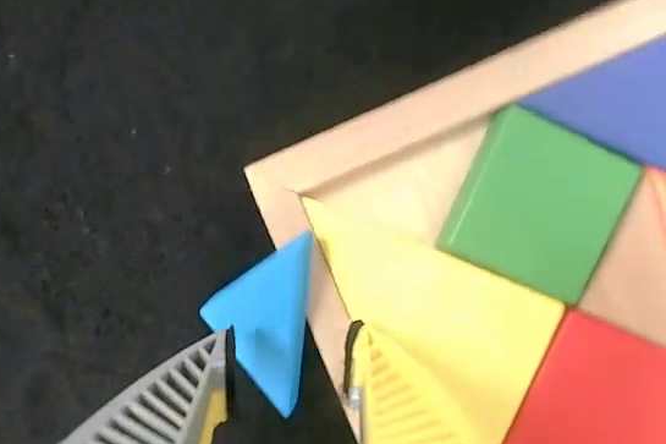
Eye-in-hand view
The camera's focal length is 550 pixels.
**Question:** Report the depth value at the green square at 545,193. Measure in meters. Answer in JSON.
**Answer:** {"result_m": 0.131}

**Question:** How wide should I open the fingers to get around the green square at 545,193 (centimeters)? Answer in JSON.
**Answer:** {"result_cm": 3.7}

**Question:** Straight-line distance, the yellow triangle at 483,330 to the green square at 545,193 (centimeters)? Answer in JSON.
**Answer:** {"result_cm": 3.6}

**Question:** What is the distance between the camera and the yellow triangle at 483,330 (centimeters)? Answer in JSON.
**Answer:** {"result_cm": 13.9}

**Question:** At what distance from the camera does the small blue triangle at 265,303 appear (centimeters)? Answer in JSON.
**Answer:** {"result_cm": 13.1}

